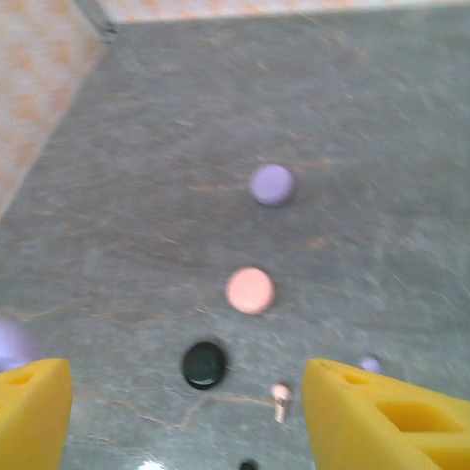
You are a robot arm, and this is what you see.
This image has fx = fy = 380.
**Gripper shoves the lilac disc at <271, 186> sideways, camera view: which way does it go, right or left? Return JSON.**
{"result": "right"}

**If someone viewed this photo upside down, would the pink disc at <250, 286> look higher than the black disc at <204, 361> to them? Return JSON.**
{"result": "no"}

